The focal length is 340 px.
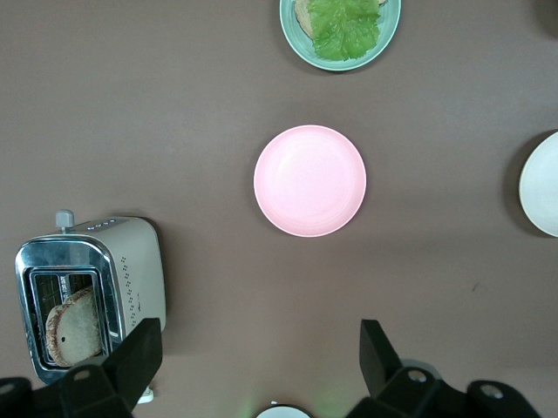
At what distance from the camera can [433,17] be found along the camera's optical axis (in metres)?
0.573

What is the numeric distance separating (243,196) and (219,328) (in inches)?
10.70

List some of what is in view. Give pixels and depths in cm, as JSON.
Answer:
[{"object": "pale pink plate", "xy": [309, 180], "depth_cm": 62.2}]

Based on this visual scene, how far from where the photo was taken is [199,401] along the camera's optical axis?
703mm

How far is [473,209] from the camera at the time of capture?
61.7cm

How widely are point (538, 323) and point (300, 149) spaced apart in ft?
1.854

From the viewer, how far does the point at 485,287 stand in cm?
63.8

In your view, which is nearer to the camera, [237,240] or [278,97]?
[278,97]

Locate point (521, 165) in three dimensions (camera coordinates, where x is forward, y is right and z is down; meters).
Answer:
(0.602, 0.431, -0.084)

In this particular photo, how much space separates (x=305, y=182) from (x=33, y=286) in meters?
0.465

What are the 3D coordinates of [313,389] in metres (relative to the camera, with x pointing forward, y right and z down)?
(0.686, 0.065, 0.362)

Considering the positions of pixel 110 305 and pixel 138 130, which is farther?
pixel 138 130

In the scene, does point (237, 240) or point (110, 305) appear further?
point (237, 240)

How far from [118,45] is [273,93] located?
0.292 metres

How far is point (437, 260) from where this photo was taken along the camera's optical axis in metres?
0.635

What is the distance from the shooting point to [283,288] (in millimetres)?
657

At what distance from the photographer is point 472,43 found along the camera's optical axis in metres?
0.577

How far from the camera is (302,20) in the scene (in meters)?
0.574
